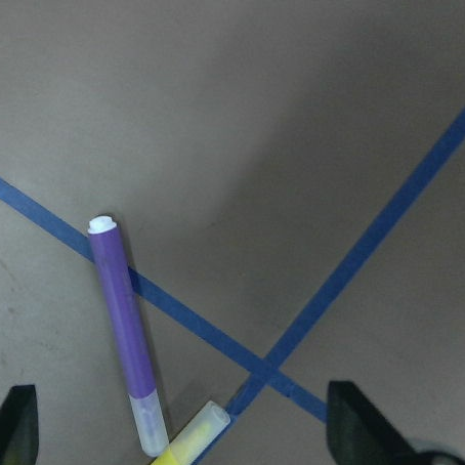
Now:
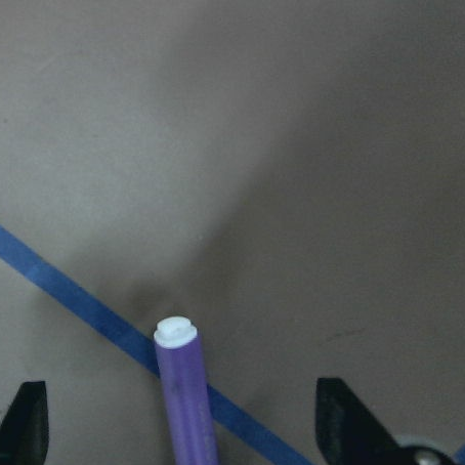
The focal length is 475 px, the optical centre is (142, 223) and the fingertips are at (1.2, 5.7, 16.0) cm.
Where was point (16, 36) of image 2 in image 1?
out of view
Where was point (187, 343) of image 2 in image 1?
[109, 230]
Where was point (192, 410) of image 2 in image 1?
[117, 278]
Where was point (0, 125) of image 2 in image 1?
out of view
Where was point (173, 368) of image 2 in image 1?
[102, 248]
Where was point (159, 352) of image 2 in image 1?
[91, 239]
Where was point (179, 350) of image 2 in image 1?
[104, 235]
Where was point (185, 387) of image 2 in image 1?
[111, 262]
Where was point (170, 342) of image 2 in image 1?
[97, 230]
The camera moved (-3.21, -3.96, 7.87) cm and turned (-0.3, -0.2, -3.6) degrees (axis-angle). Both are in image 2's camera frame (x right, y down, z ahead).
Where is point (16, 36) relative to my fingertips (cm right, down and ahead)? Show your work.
In image 1: out of view, so can't triangulate
Depth by eye ~ 15.6 cm
Right of the camera = (x - centre x) * depth / focal length = (16 - 142) * 15.6 / 475 = -4.1 cm
Down from the camera = (y - centre y) * depth / focal length = (36 - 223) * 15.6 / 475 = -6.1 cm
From the fingertips = (right, down, depth) - fingertips = (-4.1, -6.1, 15.6) - (1.2, 5.7, 16.0) = (-5.3, -11.8, -0.4) cm
Would closing now pinch that exact spot? no
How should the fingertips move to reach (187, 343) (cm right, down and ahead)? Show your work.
In image 1: (109, 230)
Lens distortion: small
Corrected for the turn = (109, 230) rotated by (0.3, 0.2, 3.6) degrees = (110, 225)
Disparity in y = 225 - 343 = -118 px
Pixels from centre = 225 - 223 = 2 px
Depth = (focal length * move down - pixels from centre * move ahead) / disparity = (475 * (-3.96) - 2 * 7.87) / (-118) = (-1881 - 15.74) / (-118) = -1896.74 / (-118) = 16.1 cm
Right of the camera = (x - centre x) * depth / focal length = (187 - 142) * 16.1 / 475 = 1.5 cm
Down from the camera = (y - centre y) * depth / focal length = (343 - 223) * 16.1 / 475 = 4.1 cm
From the fingertips = (right, down, depth) - fingertips = (1.5, 4.1, 16.1) - (1.2, 5.7, 16.0) = (0.3, -1.6, 0.1) cm
Would closing now pinch that exact spot? maybe
